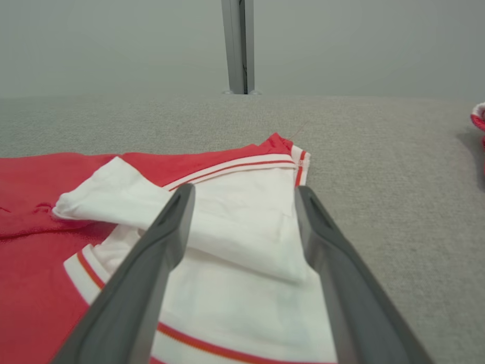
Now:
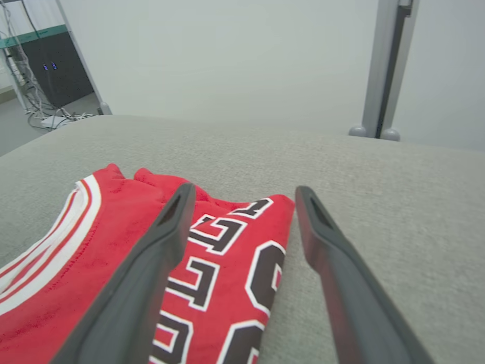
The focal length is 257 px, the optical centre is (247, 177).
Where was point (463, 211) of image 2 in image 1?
[260, 136]
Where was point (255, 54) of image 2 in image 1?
[111, 24]
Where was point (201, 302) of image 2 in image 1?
moved
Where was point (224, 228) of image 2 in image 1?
moved
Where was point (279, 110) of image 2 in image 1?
[151, 83]
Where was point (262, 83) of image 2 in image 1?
[125, 55]
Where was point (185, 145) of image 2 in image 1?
[14, 119]
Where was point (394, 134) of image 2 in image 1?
[259, 96]
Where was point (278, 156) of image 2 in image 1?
[112, 116]
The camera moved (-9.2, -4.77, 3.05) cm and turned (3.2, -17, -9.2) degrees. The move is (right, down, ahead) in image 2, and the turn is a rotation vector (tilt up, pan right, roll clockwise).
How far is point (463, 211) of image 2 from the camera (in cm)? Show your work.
Match in image 1: (260, 136)
Lens distortion: too large to triangulate
Depth by eye ≈ 21.4 cm
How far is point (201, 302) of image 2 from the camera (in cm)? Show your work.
Match in image 1: it moved, so can't triangulate
Depth by eye ≈ 14.4 cm
